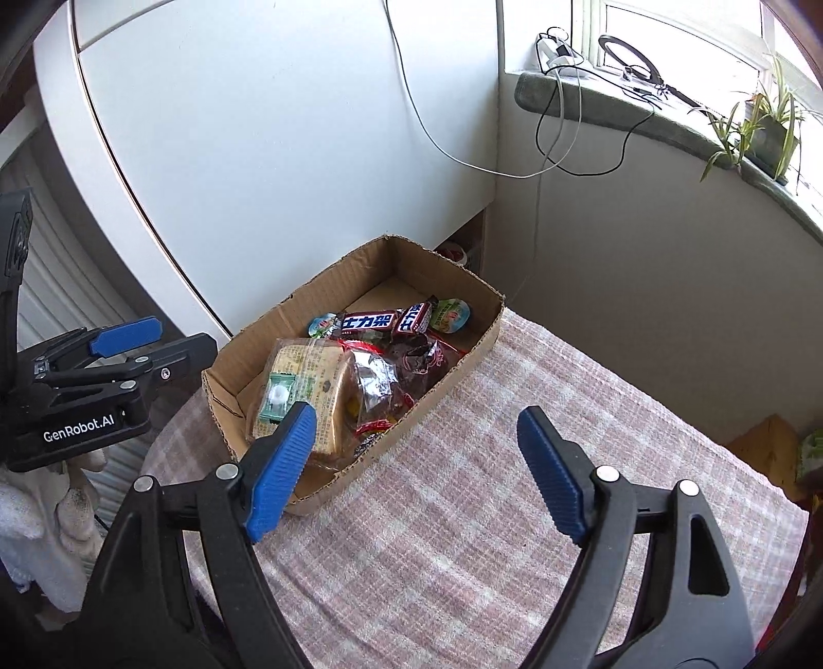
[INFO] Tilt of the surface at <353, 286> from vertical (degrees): 8 deg
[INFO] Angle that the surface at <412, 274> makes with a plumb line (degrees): 13 deg
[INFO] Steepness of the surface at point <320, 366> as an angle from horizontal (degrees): 4 deg
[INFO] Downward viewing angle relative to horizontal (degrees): 54 deg
